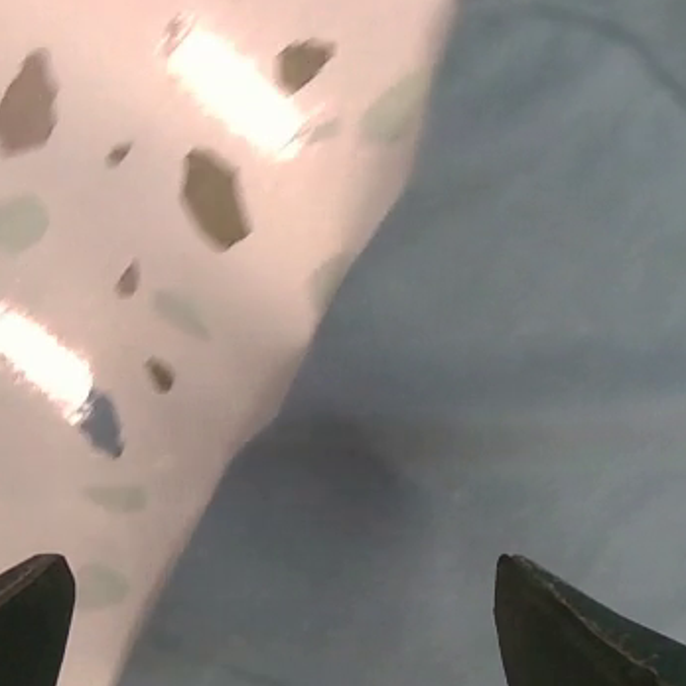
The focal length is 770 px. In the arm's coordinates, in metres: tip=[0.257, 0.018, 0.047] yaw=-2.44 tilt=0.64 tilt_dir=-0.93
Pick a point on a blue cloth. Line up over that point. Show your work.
Blue cloth: at (627, 351)
Where the gripper would land: (278, 522)
Gap right in the image ≈ 0.081 m
Gap up in the image ≈ 0.040 m
Image right, in the arm's axes = (cos(yaw), sin(yaw)) = (cos(-2.44), sin(-2.44)) = (-0.764, -0.645)
Image up, in the arm's axes = (-sin(yaw), cos(yaw)) = (0.645, -0.764)
Move = gap right × image right + gap up × image up = 0.081 × (-0.764, -0.645) + 0.040 × (0.645, -0.764) = (-0.036, -0.083) m
Target = tip + move = (0.257, 0.018) + (-0.036, -0.083) = (0.221, -0.065) m
Length of the move = √((-0.036)² + (-0.083)²) = 0.090 m
Lined up before moving (within 0.02 m)? 0.090 ≥ 0.02, so no
